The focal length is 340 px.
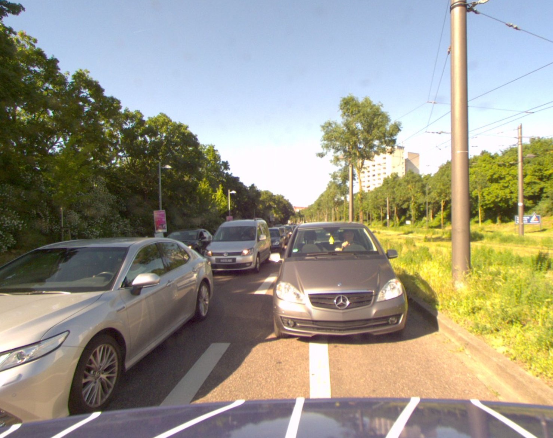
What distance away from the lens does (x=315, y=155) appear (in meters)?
20.9

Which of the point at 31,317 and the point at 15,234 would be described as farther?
the point at 15,234

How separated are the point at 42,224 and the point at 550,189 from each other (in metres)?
53.9

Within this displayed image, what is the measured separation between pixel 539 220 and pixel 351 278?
42967 mm

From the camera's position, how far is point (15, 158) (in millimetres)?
19615

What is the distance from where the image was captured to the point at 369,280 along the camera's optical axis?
14.3ft

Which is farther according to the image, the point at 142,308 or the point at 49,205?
the point at 49,205

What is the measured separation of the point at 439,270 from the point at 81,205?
23288 millimetres

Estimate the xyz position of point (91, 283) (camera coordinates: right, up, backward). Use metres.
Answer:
(-2.43, -0.86, -4.70)

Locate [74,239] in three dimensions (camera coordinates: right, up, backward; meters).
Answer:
(-11.66, -1.19, -20.78)

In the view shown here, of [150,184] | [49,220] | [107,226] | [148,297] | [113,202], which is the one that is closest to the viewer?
[148,297]

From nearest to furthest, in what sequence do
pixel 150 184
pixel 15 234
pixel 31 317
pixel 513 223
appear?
pixel 31 317, pixel 15 234, pixel 150 184, pixel 513 223

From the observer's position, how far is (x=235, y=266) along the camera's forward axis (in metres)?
10.5

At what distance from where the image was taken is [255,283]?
9992 mm

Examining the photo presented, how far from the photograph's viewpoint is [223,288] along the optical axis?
9392mm

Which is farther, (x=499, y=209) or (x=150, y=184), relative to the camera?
(x=499, y=209)

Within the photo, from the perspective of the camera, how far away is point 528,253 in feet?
45.9

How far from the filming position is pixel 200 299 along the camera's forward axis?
226 inches

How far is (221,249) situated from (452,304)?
7.22m

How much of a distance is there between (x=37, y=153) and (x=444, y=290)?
76.5 ft

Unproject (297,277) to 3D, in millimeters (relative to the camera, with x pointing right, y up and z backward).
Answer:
(315, -805, -4642)

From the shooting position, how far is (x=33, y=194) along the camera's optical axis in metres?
18.8

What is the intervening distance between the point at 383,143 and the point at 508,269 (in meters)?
9.11
